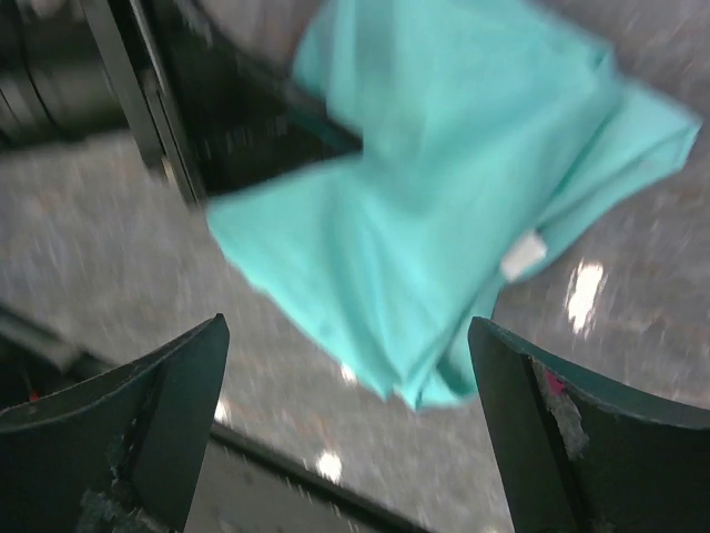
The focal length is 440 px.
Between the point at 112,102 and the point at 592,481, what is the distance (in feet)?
0.717

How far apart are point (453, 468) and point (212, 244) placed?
0.241 meters

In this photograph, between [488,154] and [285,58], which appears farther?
[285,58]

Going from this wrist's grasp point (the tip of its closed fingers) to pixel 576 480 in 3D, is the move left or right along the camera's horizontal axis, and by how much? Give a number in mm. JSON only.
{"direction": "right", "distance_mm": 43}

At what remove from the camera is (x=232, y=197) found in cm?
19.8

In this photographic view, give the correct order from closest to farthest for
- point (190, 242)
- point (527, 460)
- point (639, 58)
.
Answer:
point (527, 460) < point (639, 58) < point (190, 242)

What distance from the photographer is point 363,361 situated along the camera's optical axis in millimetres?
253

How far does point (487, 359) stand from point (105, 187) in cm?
37.7

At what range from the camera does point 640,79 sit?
0.224 meters

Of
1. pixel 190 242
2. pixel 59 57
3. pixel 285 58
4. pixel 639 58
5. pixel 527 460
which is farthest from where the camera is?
pixel 190 242

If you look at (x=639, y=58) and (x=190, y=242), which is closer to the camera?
(x=639, y=58)

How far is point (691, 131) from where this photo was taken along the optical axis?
0.675ft

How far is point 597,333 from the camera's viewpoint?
9.65 inches

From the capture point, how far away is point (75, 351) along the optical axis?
426 mm

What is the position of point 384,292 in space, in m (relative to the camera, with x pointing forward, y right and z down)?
(0.256, 0.018, 0.015)

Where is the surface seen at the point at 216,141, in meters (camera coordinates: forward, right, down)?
(0.185, -0.058, -0.054)

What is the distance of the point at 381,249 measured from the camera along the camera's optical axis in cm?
25.5

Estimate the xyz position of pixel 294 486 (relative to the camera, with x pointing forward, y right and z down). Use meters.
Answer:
(0.340, -0.046, 0.173)

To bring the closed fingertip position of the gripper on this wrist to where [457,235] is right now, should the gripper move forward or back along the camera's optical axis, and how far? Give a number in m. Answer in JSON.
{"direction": "forward", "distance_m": 0.081}

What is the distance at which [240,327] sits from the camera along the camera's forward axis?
34.3cm

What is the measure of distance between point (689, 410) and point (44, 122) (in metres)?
0.244

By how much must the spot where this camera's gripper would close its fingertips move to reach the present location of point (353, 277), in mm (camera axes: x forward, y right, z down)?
(109, 2, -15)

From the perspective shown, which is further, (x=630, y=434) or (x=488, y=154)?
(x=488, y=154)

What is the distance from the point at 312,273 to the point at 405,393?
0.310 feet

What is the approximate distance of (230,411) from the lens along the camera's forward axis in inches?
14.05

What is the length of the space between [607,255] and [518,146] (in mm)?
86

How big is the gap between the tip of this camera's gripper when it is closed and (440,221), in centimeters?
10.4
